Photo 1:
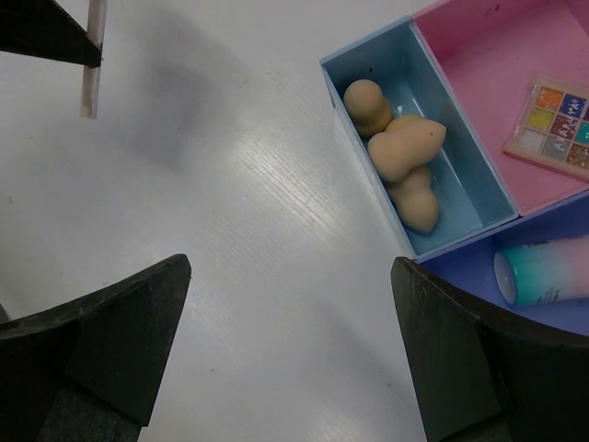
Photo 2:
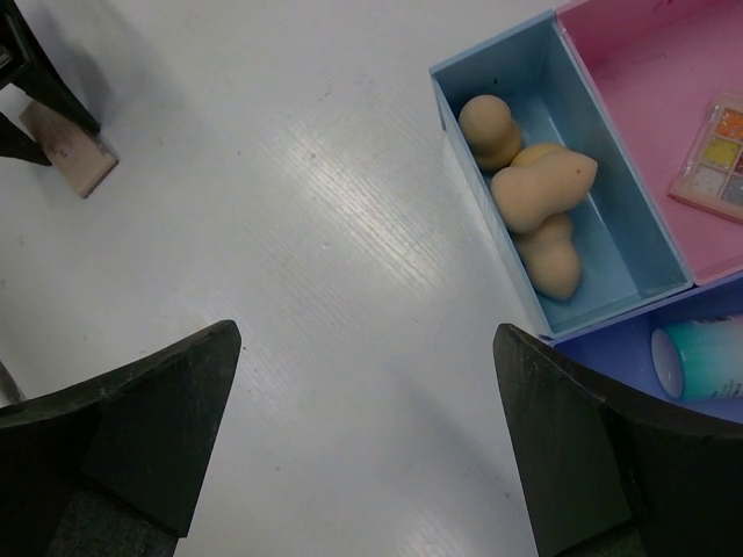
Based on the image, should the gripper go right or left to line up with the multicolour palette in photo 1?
right
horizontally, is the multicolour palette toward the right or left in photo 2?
right
